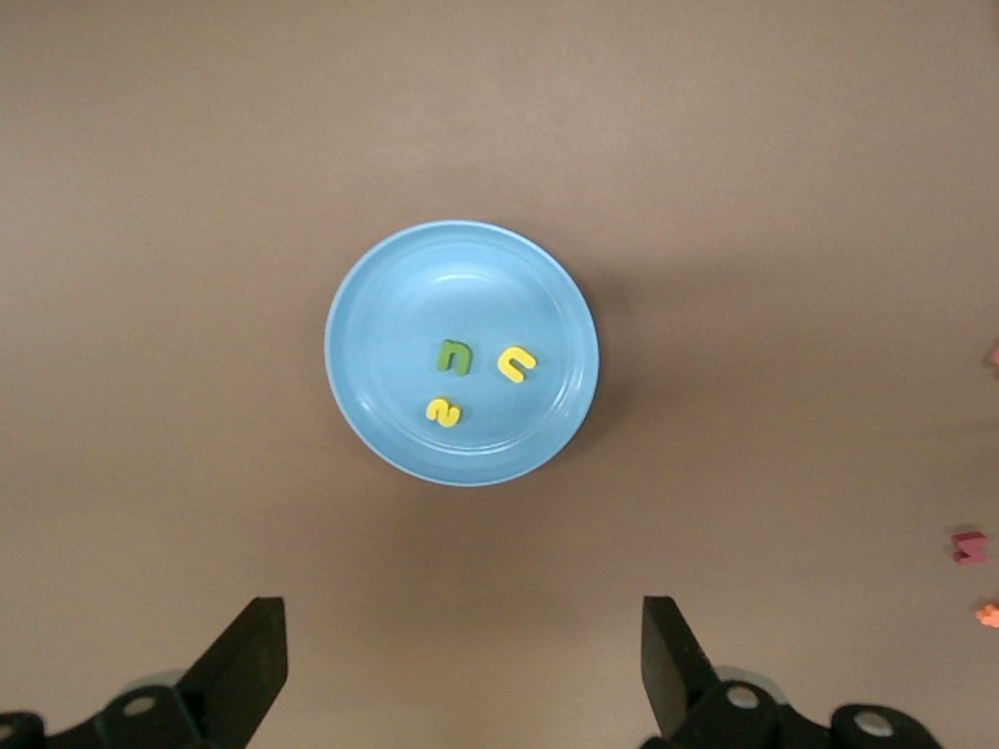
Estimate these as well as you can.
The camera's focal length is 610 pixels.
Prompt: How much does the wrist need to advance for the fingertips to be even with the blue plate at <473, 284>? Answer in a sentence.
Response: The approach depth from the fingertips to the blue plate at <473, 284> is about 28.3 centimeters.

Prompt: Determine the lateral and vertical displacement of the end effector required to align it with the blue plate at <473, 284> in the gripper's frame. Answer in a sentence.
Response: The alignment correction needed for the blue plate at <473, 284> in gripper coordinates is 1.2 centimeters to the left and 10.7 centimeters up.

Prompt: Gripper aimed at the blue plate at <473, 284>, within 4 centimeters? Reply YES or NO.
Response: NO

